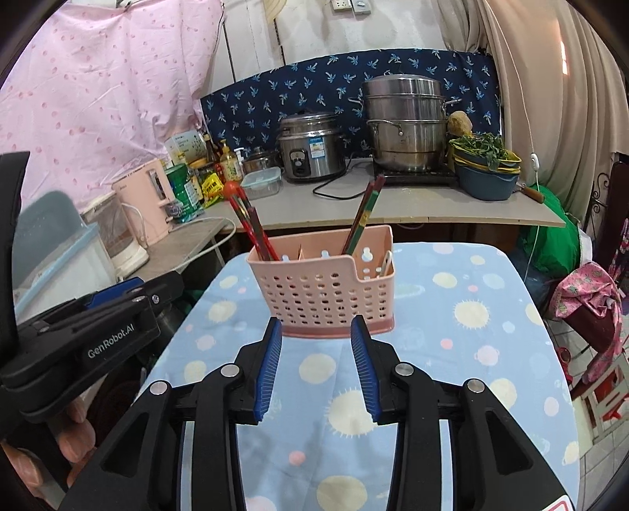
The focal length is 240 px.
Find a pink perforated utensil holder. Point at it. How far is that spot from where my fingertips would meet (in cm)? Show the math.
Where the fingertips would meet: pixel (318, 331), depth ≈ 12.9 cm
Pink perforated utensil holder: pixel (315, 290), depth ≈ 30.5 cm
Ahead = object depth - fingertip depth = 30.5 - 12.9 = 17.6 cm
Right of the fingertips ≈ -0.2 cm
Down from the fingertips ≈ -0.4 cm
Straight-line distance = sqrt(ahead^2 + right^2 + down^2) = sqrt(17.6^2 + (-0.2)^2 + (-0.4)^2) = 17.6 cm
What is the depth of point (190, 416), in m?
0.062
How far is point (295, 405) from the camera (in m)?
0.274
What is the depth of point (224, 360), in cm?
34.9
